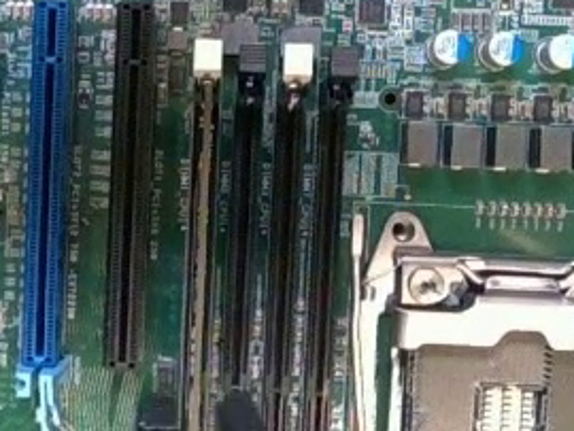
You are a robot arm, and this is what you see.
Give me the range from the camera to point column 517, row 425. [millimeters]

221 mm

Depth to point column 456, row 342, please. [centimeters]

21.2 cm

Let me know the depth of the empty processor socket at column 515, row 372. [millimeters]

219 mm

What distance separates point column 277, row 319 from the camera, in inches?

8.4 in

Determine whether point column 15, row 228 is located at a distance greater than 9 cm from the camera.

Yep

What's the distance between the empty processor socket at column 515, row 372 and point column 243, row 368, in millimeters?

66 mm

